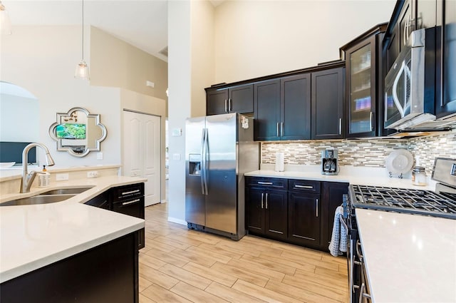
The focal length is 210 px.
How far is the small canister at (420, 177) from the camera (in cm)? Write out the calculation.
Edges: (419, 166), (419, 185)
Real span ≈ 19.8 cm
Span in the image = 185 - 166 = 19 px
Distance = focal length * real span / span in the image = 210 * 19.8 / 19 = 218.8 cm
